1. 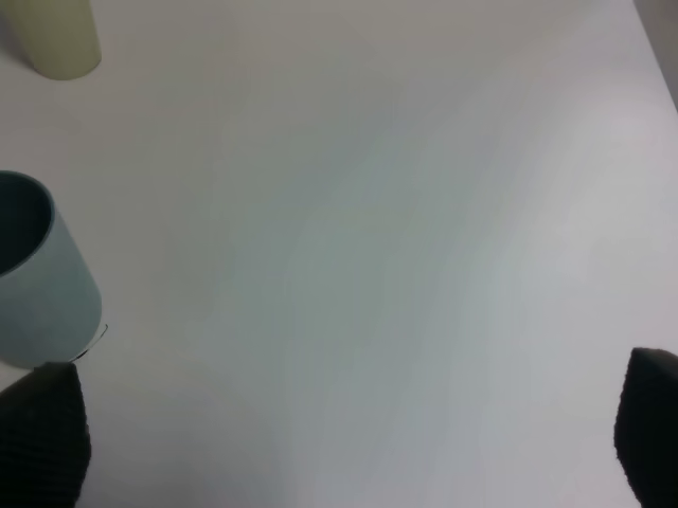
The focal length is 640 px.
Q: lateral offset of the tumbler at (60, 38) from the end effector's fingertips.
Left: 16.7 centimetres
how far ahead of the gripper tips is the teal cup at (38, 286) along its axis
13.1 centimetres
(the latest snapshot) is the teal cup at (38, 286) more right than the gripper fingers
No
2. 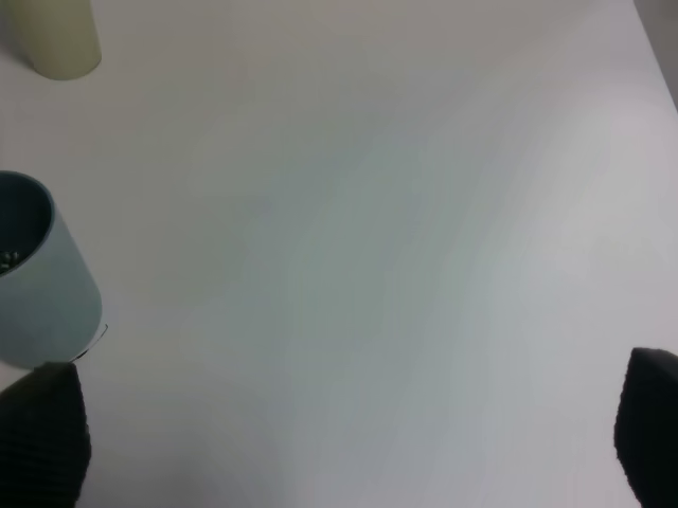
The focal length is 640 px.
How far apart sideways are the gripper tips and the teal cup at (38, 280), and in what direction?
Left: 11.4 centimetres
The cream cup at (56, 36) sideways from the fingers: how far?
Left: 16.9 centimetres
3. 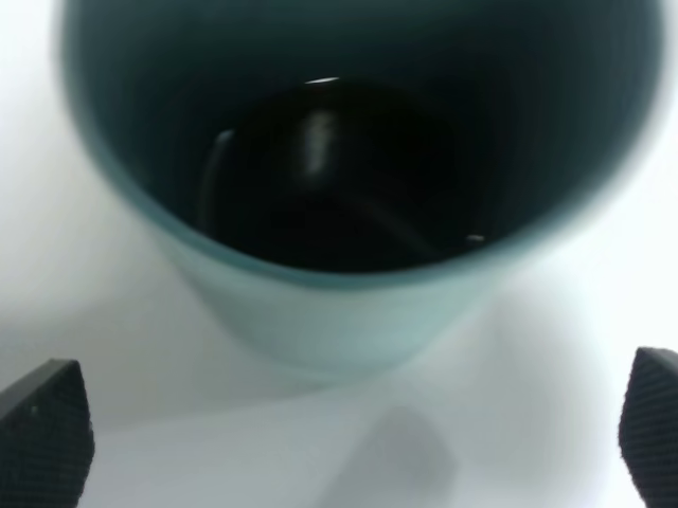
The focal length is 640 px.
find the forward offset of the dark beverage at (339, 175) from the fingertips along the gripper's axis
9.3 centimetres
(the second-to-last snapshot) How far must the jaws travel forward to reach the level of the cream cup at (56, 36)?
33.0 centimetres
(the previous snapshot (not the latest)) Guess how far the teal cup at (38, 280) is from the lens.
25.0 centimetres
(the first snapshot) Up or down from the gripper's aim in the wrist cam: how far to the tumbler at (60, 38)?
Up: 4.2 centimetres
